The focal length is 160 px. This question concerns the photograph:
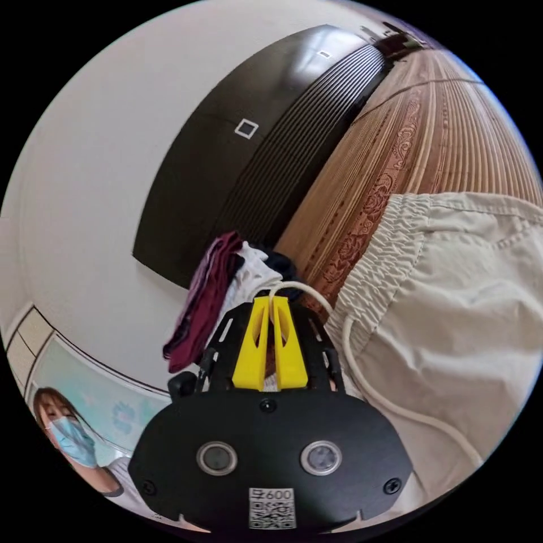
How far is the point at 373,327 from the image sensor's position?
0.13 metres

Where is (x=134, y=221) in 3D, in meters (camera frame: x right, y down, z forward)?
(-0.653, -0.273, 0.571)

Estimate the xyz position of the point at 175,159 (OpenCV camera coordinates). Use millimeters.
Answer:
(-398, -496, 486)

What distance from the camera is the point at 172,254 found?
64.7 cm

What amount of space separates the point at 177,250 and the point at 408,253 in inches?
30.15

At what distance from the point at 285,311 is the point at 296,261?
322mm

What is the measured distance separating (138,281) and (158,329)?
34.0 centimetres

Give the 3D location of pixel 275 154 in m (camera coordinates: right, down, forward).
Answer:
(0.021, -0.482, 0.513)

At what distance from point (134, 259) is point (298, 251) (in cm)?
82.5

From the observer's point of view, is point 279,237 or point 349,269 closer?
point 349,269

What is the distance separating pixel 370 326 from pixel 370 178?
289 mm

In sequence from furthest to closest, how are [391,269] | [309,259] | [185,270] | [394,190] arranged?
1. [185,270]
2. [309,259]
3. [394,190]
4. [391,269]

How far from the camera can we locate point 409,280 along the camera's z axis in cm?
10.9

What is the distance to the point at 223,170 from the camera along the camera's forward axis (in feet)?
1.73

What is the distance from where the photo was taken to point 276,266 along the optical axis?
0.33 m

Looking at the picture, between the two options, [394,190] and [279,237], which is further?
[279,237]

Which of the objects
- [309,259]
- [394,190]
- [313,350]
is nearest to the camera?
[313,350]

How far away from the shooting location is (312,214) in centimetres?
43.3

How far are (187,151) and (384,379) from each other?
0.84 meters

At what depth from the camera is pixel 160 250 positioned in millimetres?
633

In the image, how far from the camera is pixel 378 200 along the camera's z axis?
212 millimetres

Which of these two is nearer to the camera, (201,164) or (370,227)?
(370,227)

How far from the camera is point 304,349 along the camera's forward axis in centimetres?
7.2
